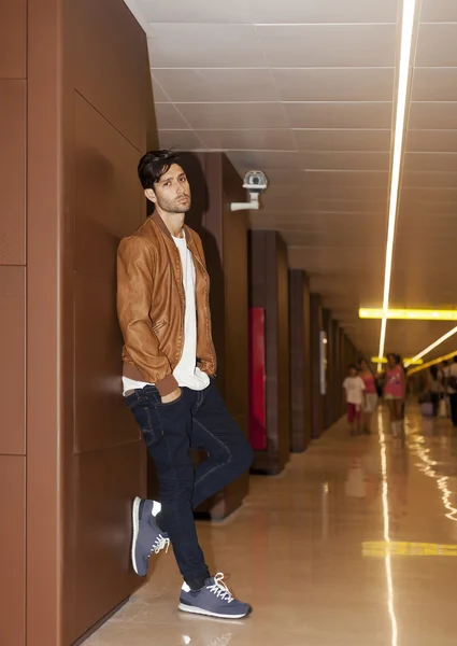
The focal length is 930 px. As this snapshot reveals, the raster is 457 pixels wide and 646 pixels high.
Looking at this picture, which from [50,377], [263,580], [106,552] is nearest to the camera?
[50,377]

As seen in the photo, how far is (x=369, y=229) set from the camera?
1059 centimetres

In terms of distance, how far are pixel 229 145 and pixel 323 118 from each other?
0.96 metres

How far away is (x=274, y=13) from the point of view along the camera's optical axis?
4.43m

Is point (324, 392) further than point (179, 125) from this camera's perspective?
Yes

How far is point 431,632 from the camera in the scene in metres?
3.63

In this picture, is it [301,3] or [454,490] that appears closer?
[301,3]

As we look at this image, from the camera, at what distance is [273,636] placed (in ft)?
11.6

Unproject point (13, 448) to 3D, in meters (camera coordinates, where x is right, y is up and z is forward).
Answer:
(-0.74, -0.43, 3.16)

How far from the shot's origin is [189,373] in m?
3.84

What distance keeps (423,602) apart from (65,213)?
2.35 m

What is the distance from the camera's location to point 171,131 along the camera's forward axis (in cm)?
664

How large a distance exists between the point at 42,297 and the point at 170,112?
3.28 meters

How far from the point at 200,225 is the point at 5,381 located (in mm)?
4035

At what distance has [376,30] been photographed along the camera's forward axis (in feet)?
15.1

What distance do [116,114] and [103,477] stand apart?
61.8 inches

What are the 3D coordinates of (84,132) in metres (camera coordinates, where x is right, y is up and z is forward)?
(-0.55, 0.72, 3.53)

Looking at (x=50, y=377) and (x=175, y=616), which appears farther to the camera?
(x=175, y=616)

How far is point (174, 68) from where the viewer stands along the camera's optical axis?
17.3ft

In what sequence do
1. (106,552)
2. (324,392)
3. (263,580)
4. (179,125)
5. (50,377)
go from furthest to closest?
(324,392) → (179,125) → (263,580) → (106,552) → (50,377)

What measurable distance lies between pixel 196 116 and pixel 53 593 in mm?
3896

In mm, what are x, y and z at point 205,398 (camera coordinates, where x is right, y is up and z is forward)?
(-96, -323, 3939)

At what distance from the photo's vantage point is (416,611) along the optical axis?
3.97 metres
